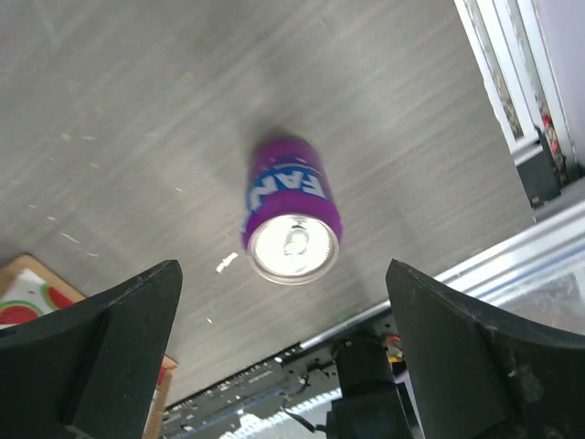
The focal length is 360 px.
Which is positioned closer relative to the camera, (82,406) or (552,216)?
(82,406)

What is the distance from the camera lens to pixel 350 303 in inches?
16.15

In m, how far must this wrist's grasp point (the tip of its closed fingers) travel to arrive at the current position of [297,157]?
0.13

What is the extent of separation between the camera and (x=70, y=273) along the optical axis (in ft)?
1.19

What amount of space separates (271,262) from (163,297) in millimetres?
98

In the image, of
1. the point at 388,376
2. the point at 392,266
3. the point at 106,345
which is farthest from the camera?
the point at 388,376

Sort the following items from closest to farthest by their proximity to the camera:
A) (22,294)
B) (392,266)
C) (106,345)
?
(106,345) < (392,266) < (22,294)

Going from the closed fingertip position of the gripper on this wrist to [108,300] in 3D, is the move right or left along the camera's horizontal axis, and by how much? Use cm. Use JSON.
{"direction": "left", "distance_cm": 4.7}

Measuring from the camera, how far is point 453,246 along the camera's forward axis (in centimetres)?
37.1

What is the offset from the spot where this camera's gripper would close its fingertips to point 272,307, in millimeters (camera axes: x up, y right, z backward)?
(-77, -15, -258)

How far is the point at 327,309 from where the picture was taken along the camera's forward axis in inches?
16.27

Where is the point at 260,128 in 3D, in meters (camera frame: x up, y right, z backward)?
(0.077, -0.022, -0.290)

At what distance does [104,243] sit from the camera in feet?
1.13

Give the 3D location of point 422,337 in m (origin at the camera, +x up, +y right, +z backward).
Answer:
(-0.034, 0.041, -0.107)

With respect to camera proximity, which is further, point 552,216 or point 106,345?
point 552,216

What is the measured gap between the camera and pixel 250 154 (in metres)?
0.30

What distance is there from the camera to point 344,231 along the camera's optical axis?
352 mm

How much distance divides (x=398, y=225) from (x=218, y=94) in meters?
0.21

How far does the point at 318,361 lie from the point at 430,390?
0.38 meters

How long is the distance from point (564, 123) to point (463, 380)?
34.9 centimetres

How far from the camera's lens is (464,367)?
8.1 cm

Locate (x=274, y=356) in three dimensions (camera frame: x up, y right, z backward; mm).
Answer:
(-169, -16, -458)

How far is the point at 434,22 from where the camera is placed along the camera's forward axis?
0.829 ft

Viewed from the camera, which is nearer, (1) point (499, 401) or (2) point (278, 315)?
(1) point (499, 401)

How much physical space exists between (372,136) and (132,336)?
0.818ft

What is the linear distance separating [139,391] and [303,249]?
0.412 feet

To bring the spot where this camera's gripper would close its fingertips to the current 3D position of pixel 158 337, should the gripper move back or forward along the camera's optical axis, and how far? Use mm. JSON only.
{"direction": "back", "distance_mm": 25}
